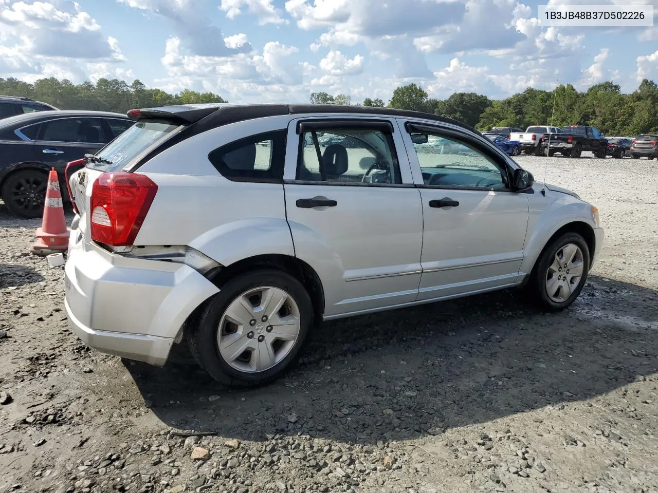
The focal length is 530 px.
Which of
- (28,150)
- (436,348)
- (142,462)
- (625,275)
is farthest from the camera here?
(28,150)

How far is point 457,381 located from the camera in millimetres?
3580

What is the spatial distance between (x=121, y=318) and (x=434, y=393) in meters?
1.95

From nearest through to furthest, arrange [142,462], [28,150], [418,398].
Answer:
1. [142,462]
2. [418,398]
3. [28,150]

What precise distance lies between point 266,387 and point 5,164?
6752 mm

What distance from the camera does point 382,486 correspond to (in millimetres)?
2543

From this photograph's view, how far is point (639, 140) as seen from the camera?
110 ft

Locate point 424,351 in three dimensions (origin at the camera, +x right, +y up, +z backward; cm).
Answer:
(72, -79, -405)

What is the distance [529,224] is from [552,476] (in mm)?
2378

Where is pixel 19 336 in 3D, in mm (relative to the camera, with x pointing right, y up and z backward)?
(-2335, -681, -4027)

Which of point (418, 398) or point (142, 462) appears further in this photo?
point (418, 398)

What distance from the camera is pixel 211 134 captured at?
125 inches

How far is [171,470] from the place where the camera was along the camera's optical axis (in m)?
2.60

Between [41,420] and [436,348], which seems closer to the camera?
[41,420]

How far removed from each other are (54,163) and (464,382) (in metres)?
7.35

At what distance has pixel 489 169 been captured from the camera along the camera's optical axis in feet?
14.5

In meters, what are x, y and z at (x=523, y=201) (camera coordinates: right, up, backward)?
(1.63, 0.38, -4.47)

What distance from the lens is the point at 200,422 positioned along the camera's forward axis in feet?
9.90

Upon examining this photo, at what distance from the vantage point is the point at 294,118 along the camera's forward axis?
348 centimetres

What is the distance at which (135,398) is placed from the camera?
3.24 m

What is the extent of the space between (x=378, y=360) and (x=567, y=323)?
194cm

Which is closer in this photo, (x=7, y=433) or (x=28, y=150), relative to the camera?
(x=7, y=433)

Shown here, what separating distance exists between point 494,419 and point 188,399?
1837mm
